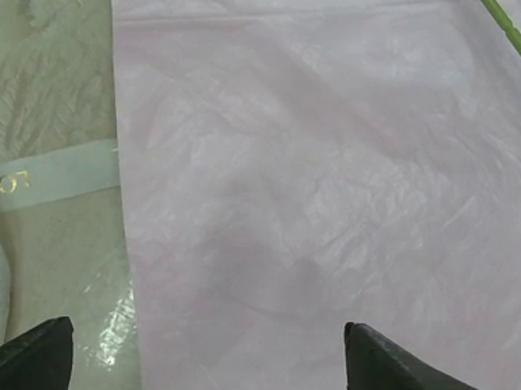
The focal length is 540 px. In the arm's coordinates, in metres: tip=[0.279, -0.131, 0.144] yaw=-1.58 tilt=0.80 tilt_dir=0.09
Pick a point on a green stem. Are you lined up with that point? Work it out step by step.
Green stem: at (516, 43)
Where the gripper would land if it went straight down: (242, 280)
Offset right in the image ≈ 0.127 m
Offset up in the image ≈ 0.113 m
Image right, in the arm's axes = (cos(yaw), sin(yaw)) = (cos(-1.58), sin(-1.58)) = (-0.009, -1.000)
Image up, in the arm's axes = (-sin(yaw), cos(yaw)) = (1.000, -0.009)
Move = offset right × image right + offset up × image up = 0.127 × (-0.009, -1.000) + 0.113 × (1.000, -0.009) = (0.112, -0.128) m
Goal = tip + move = (0.279, -0.131) + (0.112, -0.128) = (0.391, -0.259) m
Distance to move = √(0.112² + (-0.128)²) = 0.170 m
Lined up (within 0.02 m)? 0.170 ≥ 0.02, so no
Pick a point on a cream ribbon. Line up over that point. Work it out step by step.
Cream ribbon: at (75, 170)
Where the gripper would land if it went straight down: (242, 280)
Offset right in the image ≈ -0.087 m
Offset up in the image ≈ 0.055 m
Image right, in the arm's axes = (cos(yaw), sin(yaw)) = (cos(-1.58), sin(-1.58)) = (-0.009, -1.000)
Image up, in the arm's axes = (-sin(yaw), cos(yaw)) = (1.000, -0.009)
Move = offset right × image right + offset up × image up = -0.087 × (-0.009, -1.000) + 0.055 × (1.000, -0.009) = (0.056, 0.087) m
Goal = tip + move = (0.279, -0.131) + (0.056, 0.087) = (0.335, -0.044) m
Distance to move = √(0.056² + 0.087²) = 0.103 m
Lined up already (within 0.02 m)? 0.103 ≥ 0.02, so no
